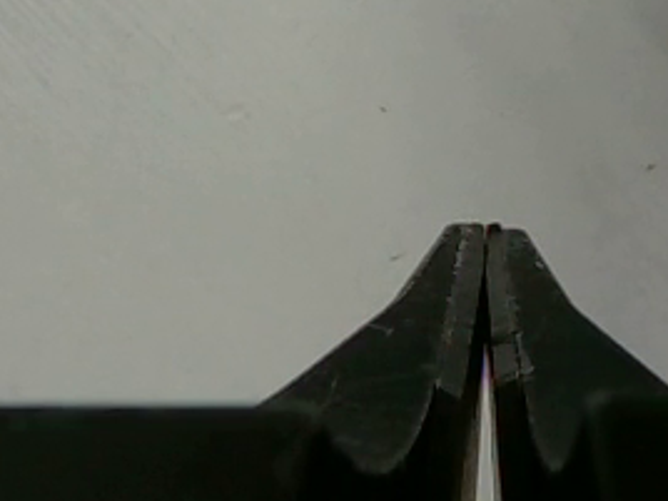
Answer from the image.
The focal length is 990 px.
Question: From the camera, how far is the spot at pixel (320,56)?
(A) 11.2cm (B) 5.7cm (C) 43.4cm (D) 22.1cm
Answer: D

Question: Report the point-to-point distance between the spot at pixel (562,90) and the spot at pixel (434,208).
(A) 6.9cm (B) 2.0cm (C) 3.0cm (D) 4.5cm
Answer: D

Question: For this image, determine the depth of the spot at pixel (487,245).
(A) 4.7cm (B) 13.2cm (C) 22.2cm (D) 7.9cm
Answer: B

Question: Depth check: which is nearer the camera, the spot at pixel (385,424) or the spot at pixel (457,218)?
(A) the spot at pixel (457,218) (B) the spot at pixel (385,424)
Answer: B

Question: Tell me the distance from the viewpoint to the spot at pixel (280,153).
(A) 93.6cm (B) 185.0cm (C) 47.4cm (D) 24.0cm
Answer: D

